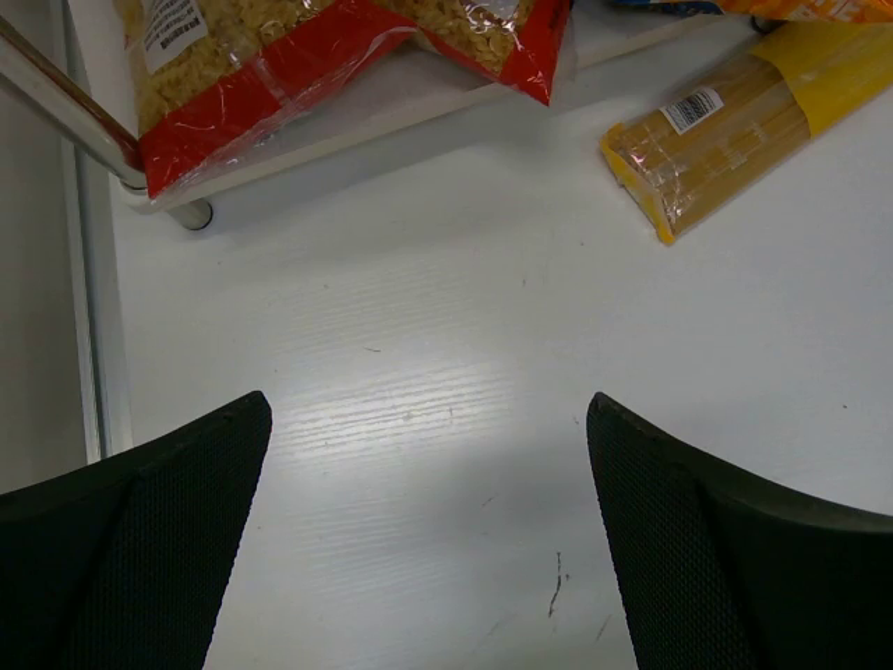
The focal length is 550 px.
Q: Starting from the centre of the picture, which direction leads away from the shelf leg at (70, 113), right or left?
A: Right.
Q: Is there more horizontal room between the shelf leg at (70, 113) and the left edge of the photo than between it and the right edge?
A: No.
